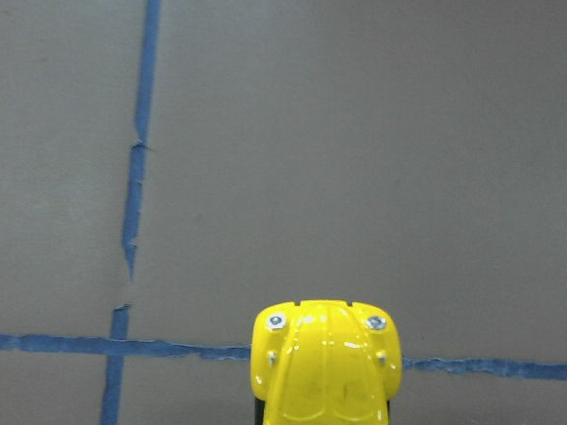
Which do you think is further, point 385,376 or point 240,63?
point 240,63

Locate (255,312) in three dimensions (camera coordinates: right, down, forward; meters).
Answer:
(-0.016, 0.058, 0.266)

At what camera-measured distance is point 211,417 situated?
0.252 metres

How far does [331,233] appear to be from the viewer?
276 mm

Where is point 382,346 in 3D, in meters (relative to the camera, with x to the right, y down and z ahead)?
(0.030, 0.041, 0.138)

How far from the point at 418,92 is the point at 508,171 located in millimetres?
76

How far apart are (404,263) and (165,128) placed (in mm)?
174

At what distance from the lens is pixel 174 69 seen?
31.1 cm

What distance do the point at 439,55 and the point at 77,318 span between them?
0.284 meters

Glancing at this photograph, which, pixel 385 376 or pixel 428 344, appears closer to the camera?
pixel 385 376

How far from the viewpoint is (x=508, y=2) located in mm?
315

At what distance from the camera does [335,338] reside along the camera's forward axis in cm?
13.4

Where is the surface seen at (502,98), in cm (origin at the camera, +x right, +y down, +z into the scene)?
(14.4, -7.5, 29.5)

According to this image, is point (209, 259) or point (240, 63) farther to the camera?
point (240, 63)

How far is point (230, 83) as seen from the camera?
30.7 centimetres

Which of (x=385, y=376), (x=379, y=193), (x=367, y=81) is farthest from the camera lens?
(x=367, y=81)

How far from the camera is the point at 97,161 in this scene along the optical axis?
0.968ft

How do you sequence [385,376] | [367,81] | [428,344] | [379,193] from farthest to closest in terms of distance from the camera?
[367,81], [379,193], [428,344], [385,376]

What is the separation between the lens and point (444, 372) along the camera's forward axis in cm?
25.2

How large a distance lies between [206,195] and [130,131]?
2.70 inches

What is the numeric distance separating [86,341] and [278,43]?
0.226 metres

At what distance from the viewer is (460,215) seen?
27.6 centimetres

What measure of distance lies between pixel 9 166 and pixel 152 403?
176 mm
